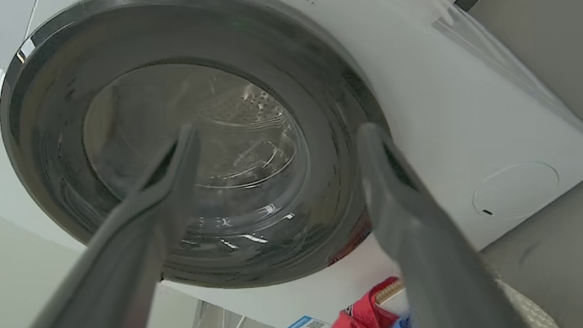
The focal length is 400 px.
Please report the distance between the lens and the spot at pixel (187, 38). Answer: Around 15.4 in.
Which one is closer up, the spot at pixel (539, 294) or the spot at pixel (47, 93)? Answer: The spot at pixel (47, 93).
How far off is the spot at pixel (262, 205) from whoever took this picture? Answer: Around 24.9 in.
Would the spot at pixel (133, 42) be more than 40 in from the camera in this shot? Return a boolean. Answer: False
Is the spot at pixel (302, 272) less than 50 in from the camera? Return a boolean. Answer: True
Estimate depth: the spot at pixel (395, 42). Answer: Around 16.7 in.
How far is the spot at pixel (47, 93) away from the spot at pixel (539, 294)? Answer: Around 27.2 in.
